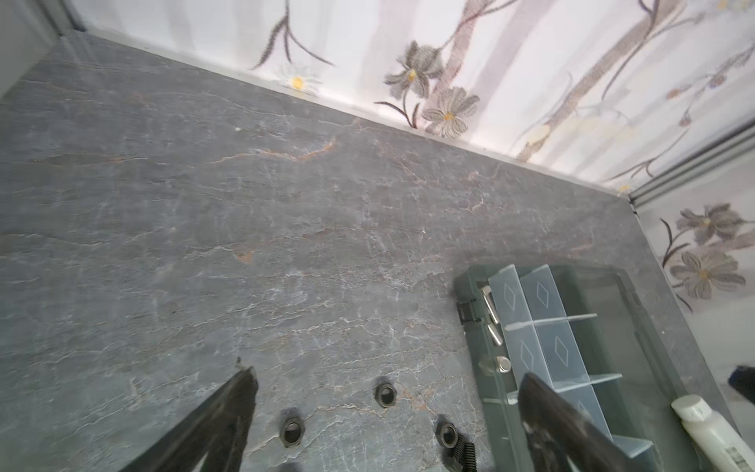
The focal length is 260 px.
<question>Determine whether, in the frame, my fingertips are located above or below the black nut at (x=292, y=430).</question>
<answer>above</answer>
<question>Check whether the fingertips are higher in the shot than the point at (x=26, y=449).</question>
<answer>yes</answer>
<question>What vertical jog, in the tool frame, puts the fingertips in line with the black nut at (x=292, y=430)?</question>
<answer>down by 17.7 cm</answer>
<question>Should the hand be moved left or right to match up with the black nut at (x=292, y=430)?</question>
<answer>left</answer>
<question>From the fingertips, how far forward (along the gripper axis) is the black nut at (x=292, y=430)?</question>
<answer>around 8.0 cm</answer>
